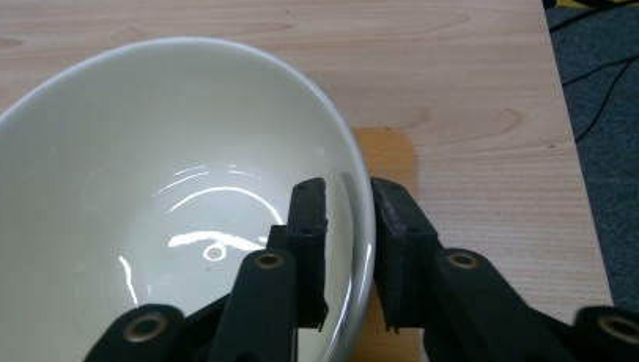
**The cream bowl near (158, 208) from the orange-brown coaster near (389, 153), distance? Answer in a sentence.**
The distance of the cream bowl near (158, 208) from the orange-brown coaster near (389, 153) is about 4.3 inches.

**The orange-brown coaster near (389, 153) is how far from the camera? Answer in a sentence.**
As far as I can tell, the orange-brown coaster near (389, 153) is 6.2 inches from the camera.

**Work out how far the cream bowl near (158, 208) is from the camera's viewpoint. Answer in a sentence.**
The estimated depth of the cream bowl near (158, 208) from the camera is 6.1 inches.

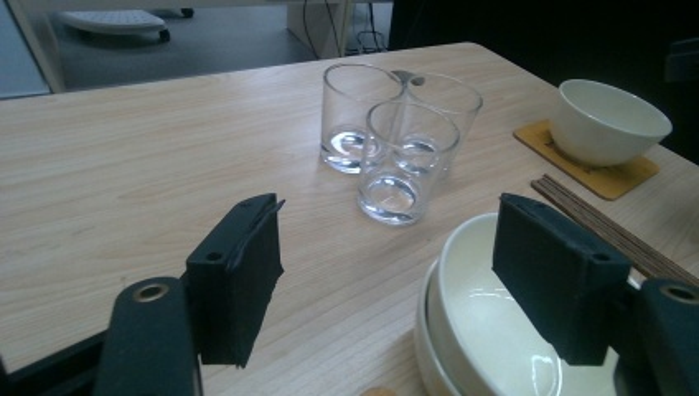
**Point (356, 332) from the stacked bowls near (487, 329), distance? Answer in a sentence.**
The distance of point (356, 332) from the stacked bowls near (487, 329) is about 3.3 inches.

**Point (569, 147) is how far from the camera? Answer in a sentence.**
As far as I can tell, point (569, 147) is 16.2 inches from the camera.

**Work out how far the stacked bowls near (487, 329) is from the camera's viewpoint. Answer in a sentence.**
The estimated depth of the stacked bowls near (487, 329) from the camera is 8.6 inches.

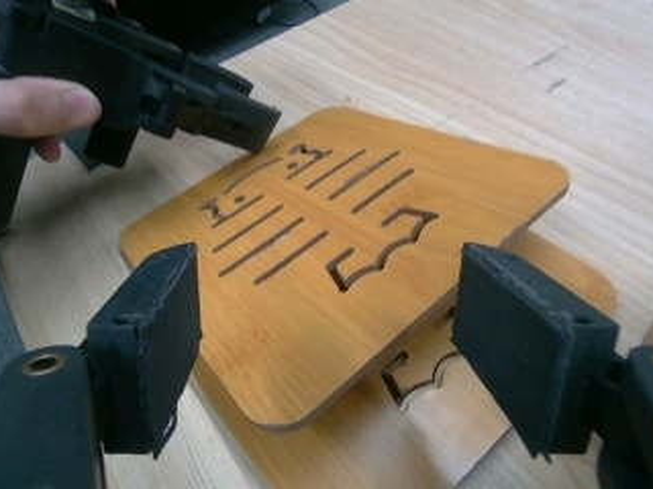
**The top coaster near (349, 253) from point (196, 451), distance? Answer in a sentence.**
The distance of the top coaster near (349, 253) from point (196, 451) is about 3.4 inches.

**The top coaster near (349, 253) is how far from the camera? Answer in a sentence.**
As far as I can tell, the top coaster near (349, 253) is 6.3 inches from the camera.

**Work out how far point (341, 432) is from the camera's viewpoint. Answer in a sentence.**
The estimated depth of point (341, 432) from the camera is 5.8 inches.

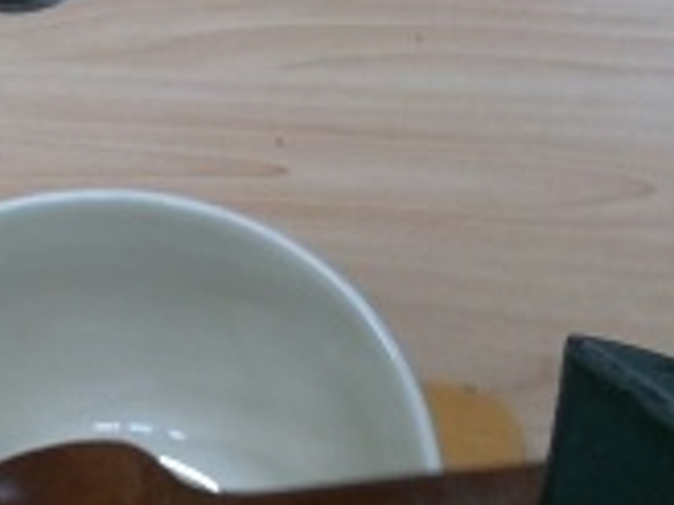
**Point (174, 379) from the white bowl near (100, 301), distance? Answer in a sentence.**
The distance of point (174, 379) from the white bowl near (100, 301) is about 0.9 inches.

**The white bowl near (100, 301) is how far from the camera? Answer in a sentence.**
As far as I can tell, the white bowl near (100, 301) is 6.9 inches from the camera.

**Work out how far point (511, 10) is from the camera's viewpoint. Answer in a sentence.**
The estimated depth of point (511, 10) from the camera is 12.4 inches.

